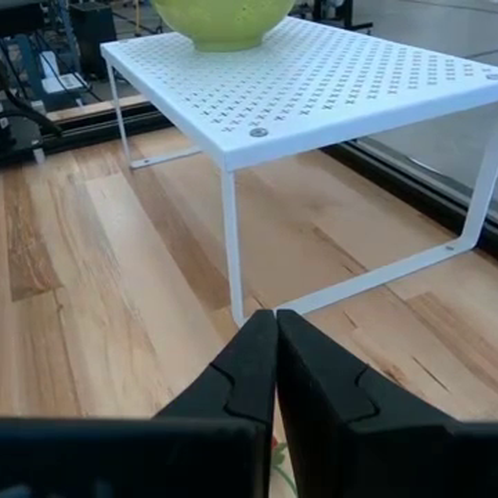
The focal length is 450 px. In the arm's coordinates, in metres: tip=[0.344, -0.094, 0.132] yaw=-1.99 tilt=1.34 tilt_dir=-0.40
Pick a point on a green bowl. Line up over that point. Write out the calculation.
Green bowl: at (224, 25)
Going straight down, the gripper lands: below the image
Error right in the image: about -0.018 m
Error up in the image: about 0.333 m
Image right, in the arm's axes = (cos(yaw), sin(yaw)) = (cos(-1.99), sin(-1.99)) = (-0.407, -0.913)
Image up, in the arm's axes = (-sin(yaw), cos(yaw)) = (0.913, -0.407)
Move = error right * image right + error up * image up = -0.018 * (-0.407, -0.913) + 0.333 * (0.913, -0.407) = (0.311, -0.119) m
Target = tip + move = (0.344, -0.094) + (0.311, -0.119) = (0.655, -0.213) m
Distance to move = sqrt(0.311^2 + (-0.119)^2) = 0.333 m
Lined up to begin with (within 0.02 m)? 0.333 >= 0.02, so no
